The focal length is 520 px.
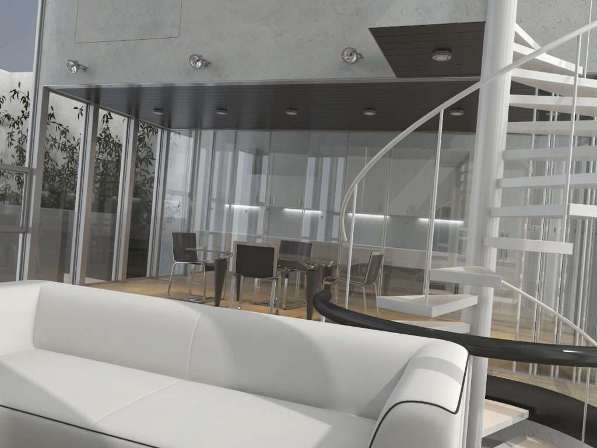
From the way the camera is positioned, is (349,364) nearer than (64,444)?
No

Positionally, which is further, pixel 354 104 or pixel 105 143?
pixel 105 143

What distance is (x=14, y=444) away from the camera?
2023 millimetres

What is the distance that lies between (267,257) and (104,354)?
350 cm

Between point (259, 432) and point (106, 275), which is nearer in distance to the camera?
point (259, 432)

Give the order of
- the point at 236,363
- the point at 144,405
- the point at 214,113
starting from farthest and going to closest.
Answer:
the point at 214,113, the point at 236,363, the point at 144,405

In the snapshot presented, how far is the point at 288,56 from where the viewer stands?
5.48 m

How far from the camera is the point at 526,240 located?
8.60 feet

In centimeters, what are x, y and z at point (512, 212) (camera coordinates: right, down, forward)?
(133, -7, 321)

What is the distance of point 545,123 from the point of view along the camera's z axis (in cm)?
345

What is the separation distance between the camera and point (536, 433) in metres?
5.29

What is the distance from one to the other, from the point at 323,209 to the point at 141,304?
5.60 m

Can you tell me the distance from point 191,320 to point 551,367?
3474mm

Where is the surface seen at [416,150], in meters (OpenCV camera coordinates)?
(1.76, -1.09, 7.70)

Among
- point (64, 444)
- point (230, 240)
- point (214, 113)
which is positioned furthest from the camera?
point (230, 240)

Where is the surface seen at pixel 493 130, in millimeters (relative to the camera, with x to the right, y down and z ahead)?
(1325, -632, 3513)

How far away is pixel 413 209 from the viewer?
7694 mm

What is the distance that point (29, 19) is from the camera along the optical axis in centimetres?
652

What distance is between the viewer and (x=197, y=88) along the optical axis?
6185mm

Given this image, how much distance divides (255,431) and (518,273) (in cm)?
610

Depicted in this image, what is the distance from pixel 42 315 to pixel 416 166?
592 cm

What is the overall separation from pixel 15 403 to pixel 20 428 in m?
0.11

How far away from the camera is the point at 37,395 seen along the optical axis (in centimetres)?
215
